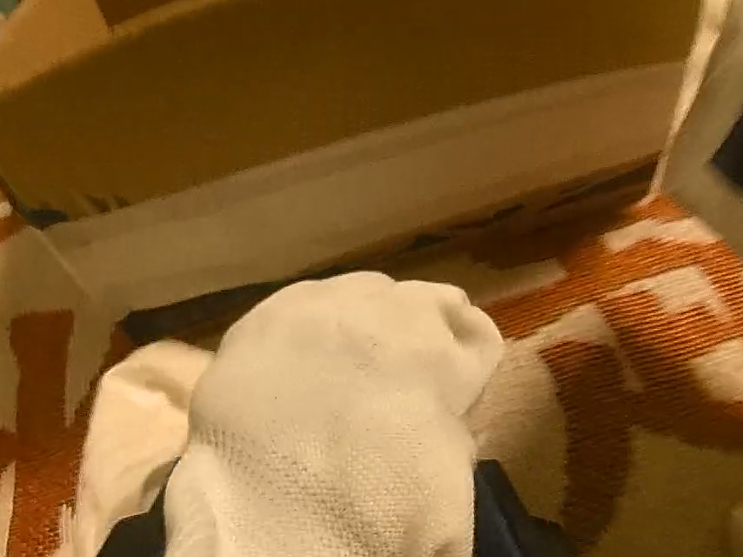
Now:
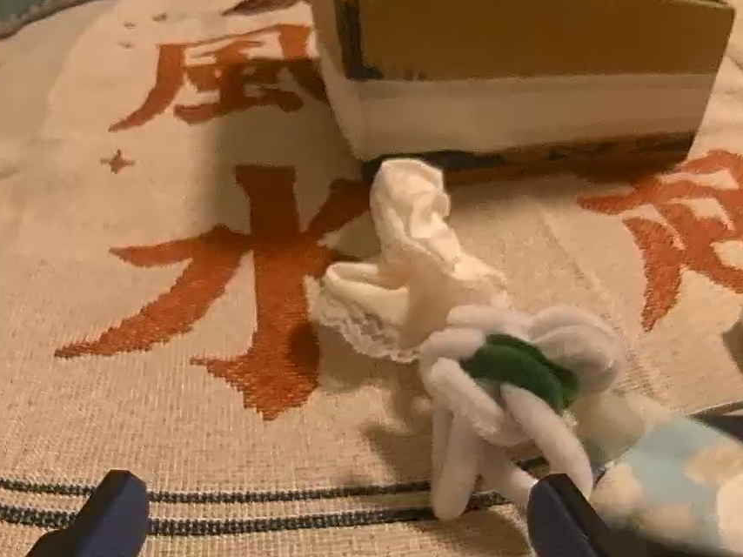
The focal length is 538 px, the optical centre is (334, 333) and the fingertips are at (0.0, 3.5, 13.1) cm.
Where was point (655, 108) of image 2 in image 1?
[579, 137]
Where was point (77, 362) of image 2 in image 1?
out of view
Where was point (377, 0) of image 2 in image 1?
out of view
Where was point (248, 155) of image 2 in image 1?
[27, 298]
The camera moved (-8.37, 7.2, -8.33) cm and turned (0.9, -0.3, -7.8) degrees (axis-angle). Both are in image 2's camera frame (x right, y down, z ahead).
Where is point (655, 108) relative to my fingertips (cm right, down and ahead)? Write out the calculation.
Same point in image 1: (579, 137)
Lens distortion: too large to triangulate
Estimated depth ≈ 23.1 cm
Right of the camera ≈ 17.1 cm
Down from the camera ≈ -12.0 cm
Offset = (right, down, depth) - fingertips = (17.1, -12.0, 23.1) - (0.0, 3.5, 13.1) = (17.1, -15.5, 10.0) cm
Would closing now pinch that exact spot? no
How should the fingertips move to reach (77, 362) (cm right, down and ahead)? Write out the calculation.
Same point in image 1: out of view, so can't triangulate
Estimated depth ≈ 17.8 cm
Right of the camera ≈ -9.3 cm
Down from the camera ≈ 1.0 cm
Offset = (right, down, depth) - fingertips = (-9.3, 1.0, 17.8) - (0.0, 3.5, 13.1) = (-9.3, -2.5, 4.7) cm
Would closing now pinch that exact spot? no
